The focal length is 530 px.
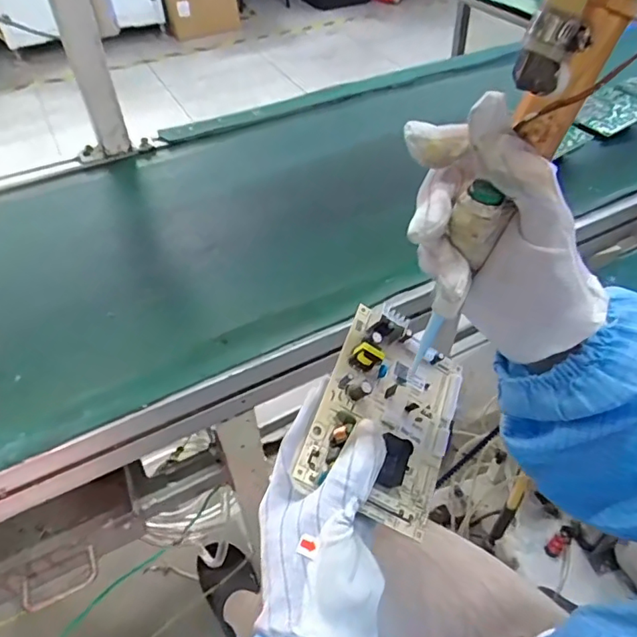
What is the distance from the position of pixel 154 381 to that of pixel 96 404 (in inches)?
1.98

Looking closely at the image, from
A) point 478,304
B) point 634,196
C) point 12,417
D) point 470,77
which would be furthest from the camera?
point 470,77

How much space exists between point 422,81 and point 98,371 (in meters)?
0.716

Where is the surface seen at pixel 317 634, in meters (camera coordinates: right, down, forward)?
(0.000, 0.159, 0.273)

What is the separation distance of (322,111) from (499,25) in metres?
0.837

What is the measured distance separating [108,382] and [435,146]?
363 millimetres

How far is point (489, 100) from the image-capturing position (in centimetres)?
22.5

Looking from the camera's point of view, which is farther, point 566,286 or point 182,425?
point 182,425

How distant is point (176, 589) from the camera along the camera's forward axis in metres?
1.097

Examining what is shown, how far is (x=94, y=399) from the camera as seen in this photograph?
1.543ft

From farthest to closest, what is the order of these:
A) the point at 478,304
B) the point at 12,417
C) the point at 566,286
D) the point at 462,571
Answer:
the point at 462,571 > the point at 12,417 > the point at 478,304 > the point at 566,286

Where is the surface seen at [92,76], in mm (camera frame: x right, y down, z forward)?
(-282, -301, 665)

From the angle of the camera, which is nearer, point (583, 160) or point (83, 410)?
point (83, 410)

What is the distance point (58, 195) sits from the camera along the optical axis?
0.706m

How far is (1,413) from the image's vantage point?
45.7 cm

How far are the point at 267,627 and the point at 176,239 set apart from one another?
0.479 meters

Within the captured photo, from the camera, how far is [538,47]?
205 millimetres

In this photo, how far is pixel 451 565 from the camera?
539 mm

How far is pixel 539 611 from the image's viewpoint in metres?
0.520

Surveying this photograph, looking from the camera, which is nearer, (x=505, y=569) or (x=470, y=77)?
(x=505, y=569)

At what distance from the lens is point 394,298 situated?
0.534 metres

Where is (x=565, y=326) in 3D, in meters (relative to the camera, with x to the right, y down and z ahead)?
(0.126, 0.004, 0.267)

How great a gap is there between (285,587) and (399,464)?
4.16 inches
